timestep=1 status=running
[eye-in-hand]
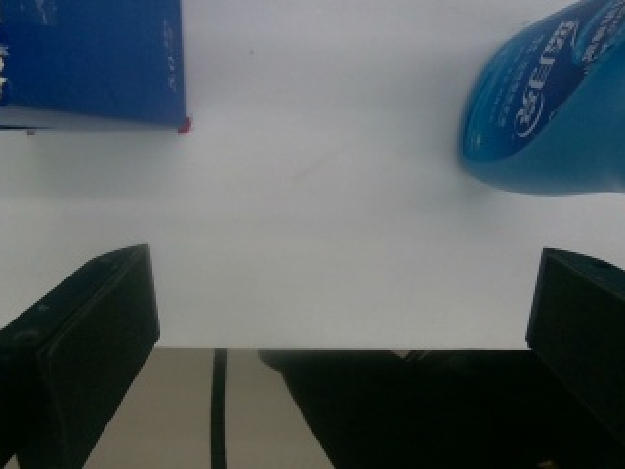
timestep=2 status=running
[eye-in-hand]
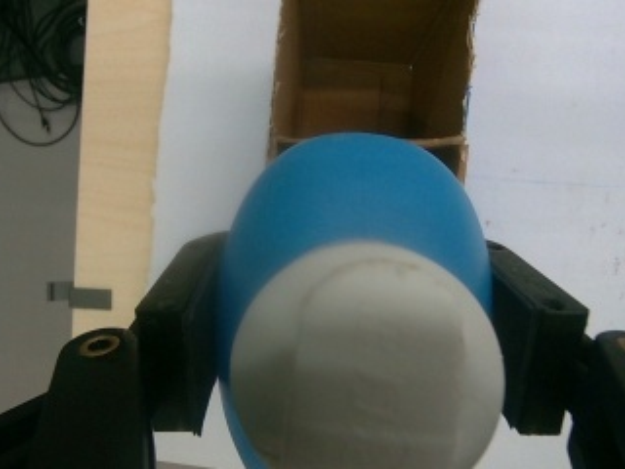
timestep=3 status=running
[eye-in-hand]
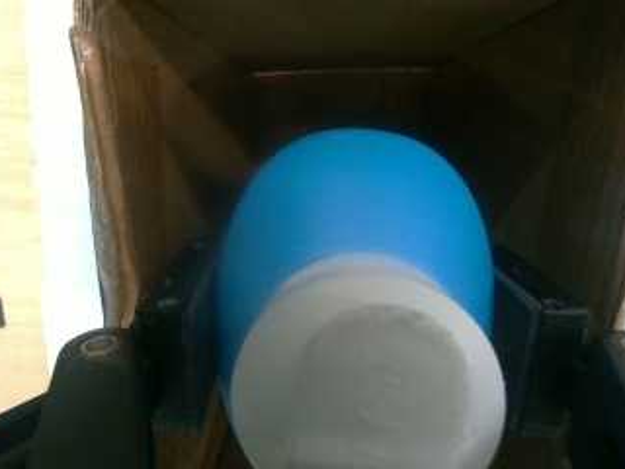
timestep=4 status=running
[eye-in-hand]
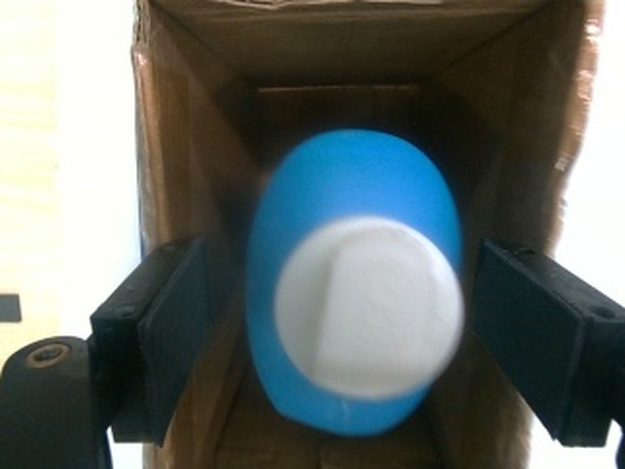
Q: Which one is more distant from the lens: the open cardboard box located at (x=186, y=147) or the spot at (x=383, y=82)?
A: spot at (x=383, y=82)
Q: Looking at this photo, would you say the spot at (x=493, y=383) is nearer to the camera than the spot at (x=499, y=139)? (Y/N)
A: Y
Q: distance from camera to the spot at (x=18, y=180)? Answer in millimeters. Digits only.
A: 286
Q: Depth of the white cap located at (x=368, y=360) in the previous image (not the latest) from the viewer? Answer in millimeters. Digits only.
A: 57
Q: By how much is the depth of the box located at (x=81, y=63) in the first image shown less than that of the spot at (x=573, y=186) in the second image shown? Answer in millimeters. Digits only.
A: 254
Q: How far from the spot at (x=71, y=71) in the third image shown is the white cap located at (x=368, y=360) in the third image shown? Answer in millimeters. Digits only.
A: 256
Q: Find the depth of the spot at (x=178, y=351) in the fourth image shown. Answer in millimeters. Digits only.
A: 78
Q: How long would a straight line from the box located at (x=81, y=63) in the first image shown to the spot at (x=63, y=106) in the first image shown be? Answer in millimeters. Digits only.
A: 18
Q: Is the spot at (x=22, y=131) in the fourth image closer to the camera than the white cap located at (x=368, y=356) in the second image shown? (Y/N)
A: N
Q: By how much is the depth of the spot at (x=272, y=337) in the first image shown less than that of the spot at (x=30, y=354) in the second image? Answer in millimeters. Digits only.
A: 845
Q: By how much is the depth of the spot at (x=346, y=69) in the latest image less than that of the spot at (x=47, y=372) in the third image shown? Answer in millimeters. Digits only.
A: 91
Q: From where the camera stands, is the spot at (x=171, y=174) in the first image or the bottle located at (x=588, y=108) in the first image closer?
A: bottle located at (x=588, y=108) in the first image
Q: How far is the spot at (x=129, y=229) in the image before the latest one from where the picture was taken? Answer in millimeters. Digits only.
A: 64
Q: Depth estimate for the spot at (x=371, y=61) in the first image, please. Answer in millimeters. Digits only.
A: 256
